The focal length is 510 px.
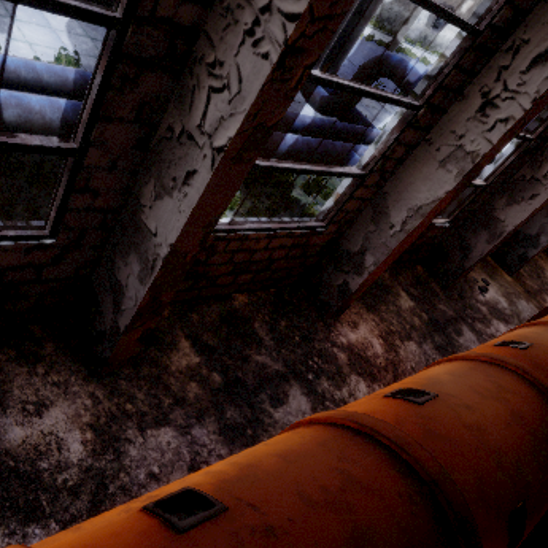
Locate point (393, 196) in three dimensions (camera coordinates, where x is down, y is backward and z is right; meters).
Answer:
(-1.11, -8.15, 1.72)

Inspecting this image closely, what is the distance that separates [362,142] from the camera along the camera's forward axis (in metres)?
15.5

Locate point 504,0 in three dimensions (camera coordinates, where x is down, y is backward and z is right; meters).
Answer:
(-2.98, -6.44, 2.49)

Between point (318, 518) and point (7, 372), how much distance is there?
358cm

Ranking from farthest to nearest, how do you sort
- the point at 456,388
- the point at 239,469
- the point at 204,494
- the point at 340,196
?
the point at 340,196, the point at 456,388, the point at 239,469, the point at 204,494

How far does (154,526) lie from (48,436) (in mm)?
2513

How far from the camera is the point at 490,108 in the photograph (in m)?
7.24

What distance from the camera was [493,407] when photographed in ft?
17.9

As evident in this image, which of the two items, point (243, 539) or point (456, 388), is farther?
point (456, 388)

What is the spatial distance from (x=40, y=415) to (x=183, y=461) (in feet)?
5.39

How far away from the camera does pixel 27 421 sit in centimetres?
472

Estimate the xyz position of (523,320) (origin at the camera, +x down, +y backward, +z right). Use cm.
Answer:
(128, -1384, 620)

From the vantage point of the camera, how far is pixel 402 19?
4314 cm

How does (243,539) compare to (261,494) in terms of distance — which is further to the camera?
(261,494)

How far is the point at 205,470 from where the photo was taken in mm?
3671

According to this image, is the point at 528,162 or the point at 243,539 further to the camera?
the point at 528,162

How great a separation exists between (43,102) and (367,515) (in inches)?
277

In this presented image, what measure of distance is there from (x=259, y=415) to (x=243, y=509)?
351cm

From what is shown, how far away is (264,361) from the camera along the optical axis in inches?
292

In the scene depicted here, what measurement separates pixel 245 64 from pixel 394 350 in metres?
6.95

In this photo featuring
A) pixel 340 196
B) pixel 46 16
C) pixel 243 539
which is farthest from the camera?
pixel 46 16

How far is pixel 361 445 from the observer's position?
411 centimetres

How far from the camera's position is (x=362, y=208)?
840cm
